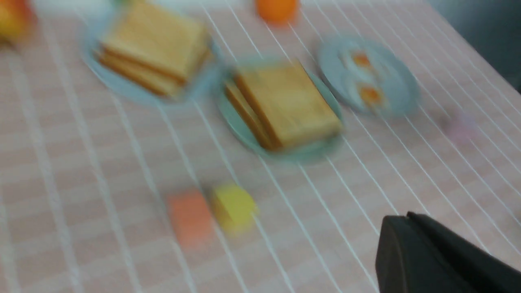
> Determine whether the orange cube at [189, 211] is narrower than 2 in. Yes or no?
Yes
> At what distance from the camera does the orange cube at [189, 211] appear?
36.2 cm
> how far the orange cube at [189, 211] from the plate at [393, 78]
49.3 cm
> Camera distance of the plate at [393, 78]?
68.6 cm
